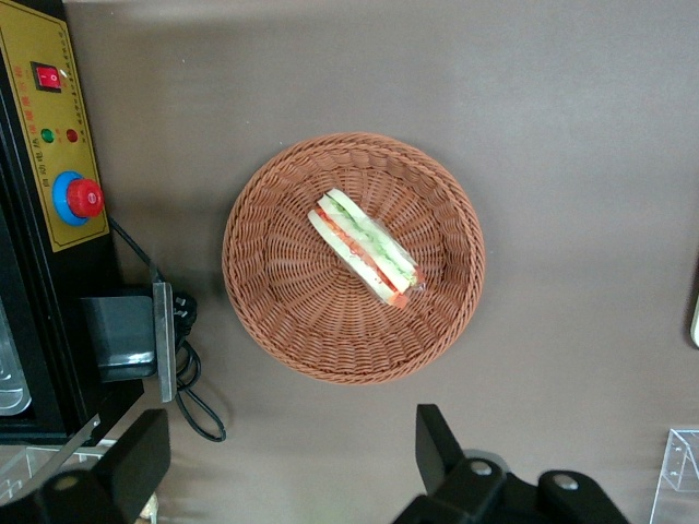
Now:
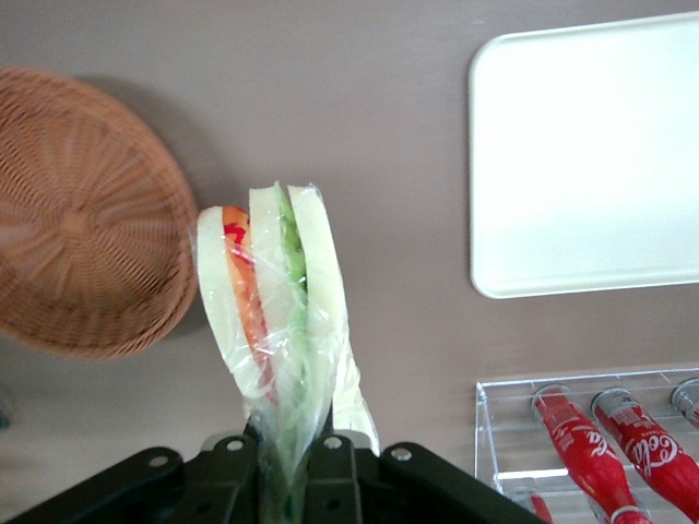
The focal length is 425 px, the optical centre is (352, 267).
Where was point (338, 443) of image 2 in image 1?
on the gripper
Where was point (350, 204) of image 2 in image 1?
[593, 263]
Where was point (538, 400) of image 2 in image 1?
out of view
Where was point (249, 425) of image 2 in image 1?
on the gripper
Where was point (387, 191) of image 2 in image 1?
[628, 254]
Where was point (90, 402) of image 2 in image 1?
[303, 423]
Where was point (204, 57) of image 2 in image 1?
[499, 131]
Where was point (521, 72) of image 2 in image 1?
out of view
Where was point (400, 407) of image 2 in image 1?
[593, 447]
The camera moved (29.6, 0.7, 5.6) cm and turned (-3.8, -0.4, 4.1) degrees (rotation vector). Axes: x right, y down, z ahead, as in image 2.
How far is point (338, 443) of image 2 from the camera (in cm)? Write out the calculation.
In image 1: it moves with the camera, so can't triangulate
Depth by eye: about 11.6 cm
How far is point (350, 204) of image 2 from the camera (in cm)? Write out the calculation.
In image 1: (593, 263)
Lens distortion: small
Without the rotation = (593, 263) rotated by (3.8, 0.4, -4.1) degrees = (596, 217)
Shift in x = 596 - 350 = 246 px
Pixels from centre = 596 - 352 = 244 px
Depth = (focal length * move right - pixels from centre * move ahead) / shift = (425 * 29.6 - 244 * 5.6) / 246 = (12580 - 1366.4) / 246 = 11213.6 / 246 = 45.6 cm
